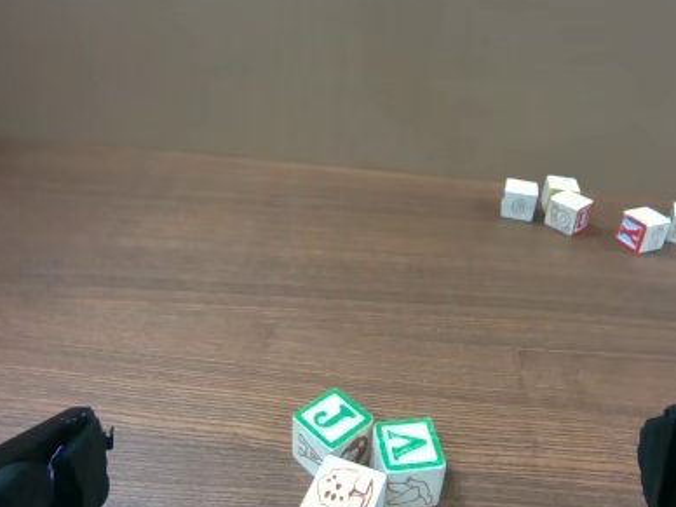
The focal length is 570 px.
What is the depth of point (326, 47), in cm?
57.0
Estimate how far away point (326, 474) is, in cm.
25.1
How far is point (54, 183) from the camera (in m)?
0.534
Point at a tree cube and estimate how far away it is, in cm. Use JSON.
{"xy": [643, 230], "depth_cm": 49.7}
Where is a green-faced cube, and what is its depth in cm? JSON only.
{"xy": [333, 422], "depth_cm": 27.7}
